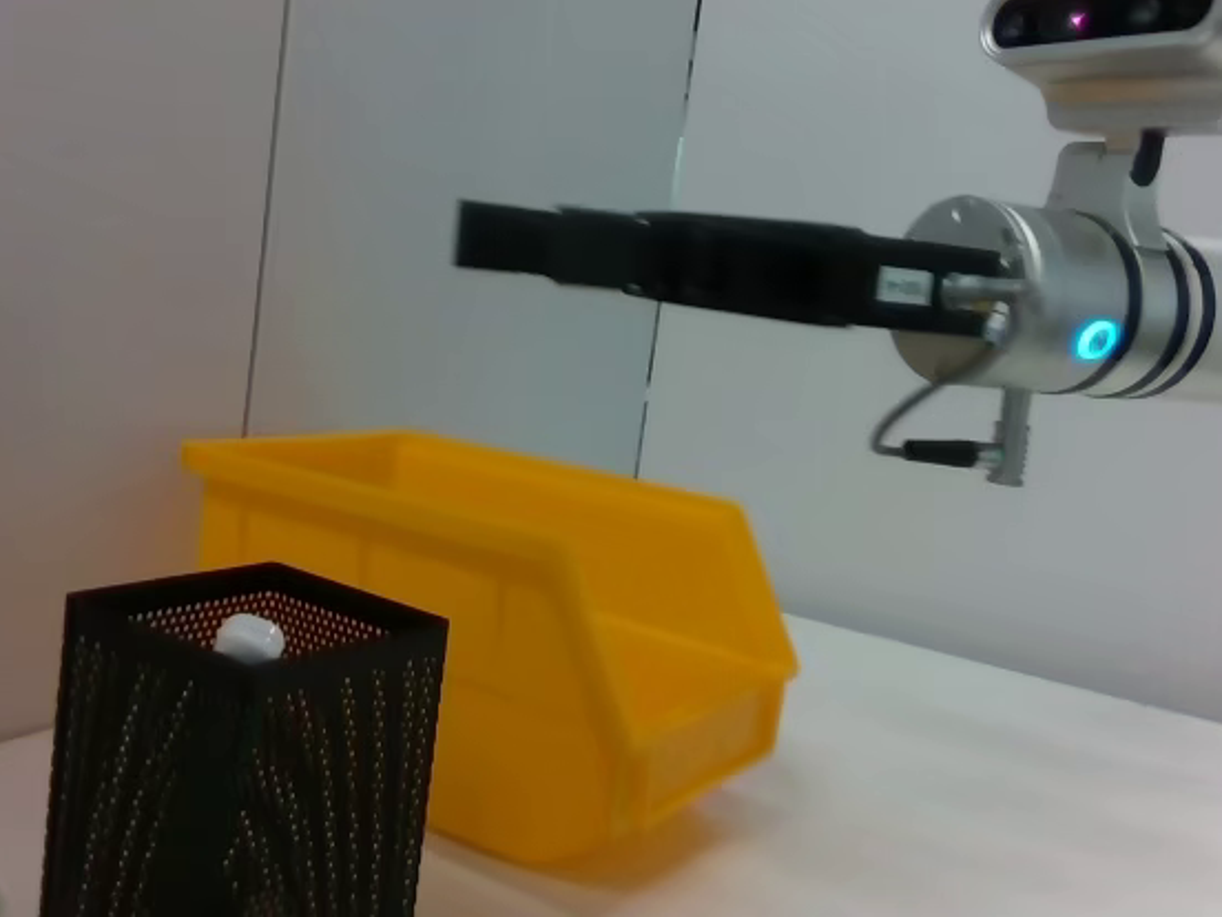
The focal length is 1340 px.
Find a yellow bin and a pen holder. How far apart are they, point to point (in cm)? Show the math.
Yellow bin: at (567, 545), depth ~ 44.7 cm
Pen holder: at (222, 785), depth ~ 31.7 cm
Offset across the image ~ 9.0 cm
Depth offset = 44.7 - 31.7 = 13.0 cm
Total distance = sqrt(offset across the image**2 + depth offset**2) = sqrt(9.0**2 + 13.0**2) = 15.8 cm
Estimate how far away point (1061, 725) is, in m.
0.728
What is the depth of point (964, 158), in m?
0.867
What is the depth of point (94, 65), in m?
0.519
